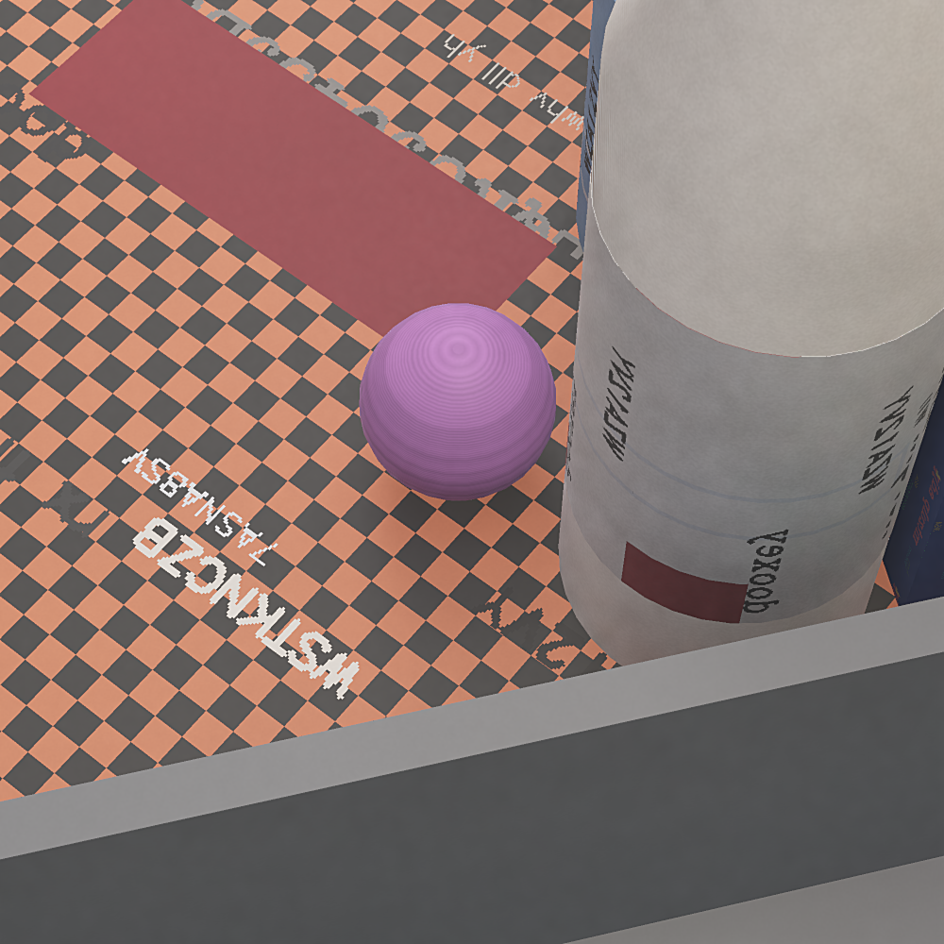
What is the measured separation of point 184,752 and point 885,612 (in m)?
0.187

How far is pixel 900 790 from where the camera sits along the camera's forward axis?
1.721ft

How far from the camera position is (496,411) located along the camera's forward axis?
58.1cm

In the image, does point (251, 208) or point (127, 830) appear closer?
point (127, 830)

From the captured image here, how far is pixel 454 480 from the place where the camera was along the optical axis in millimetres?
588

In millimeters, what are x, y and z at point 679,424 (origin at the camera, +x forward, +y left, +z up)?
(492, -40, 9)

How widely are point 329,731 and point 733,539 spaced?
0.359ft

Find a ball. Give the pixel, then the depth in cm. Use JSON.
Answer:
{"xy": [457, 401], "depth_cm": 57.9}

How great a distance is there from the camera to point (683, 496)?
20.23 inches

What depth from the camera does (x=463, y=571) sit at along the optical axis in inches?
23.89

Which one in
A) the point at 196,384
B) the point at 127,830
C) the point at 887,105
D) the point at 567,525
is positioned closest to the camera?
the point at 887,105

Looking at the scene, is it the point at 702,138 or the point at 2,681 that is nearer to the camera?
the point at 702,138

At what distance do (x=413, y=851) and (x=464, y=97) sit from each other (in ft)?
0.843

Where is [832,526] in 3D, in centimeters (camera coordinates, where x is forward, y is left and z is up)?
(52.3, -7.5, -1.1)

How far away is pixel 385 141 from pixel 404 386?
111mm

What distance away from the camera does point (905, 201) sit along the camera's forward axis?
0.427 meters

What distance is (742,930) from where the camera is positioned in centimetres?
56.0

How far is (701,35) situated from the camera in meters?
0.419
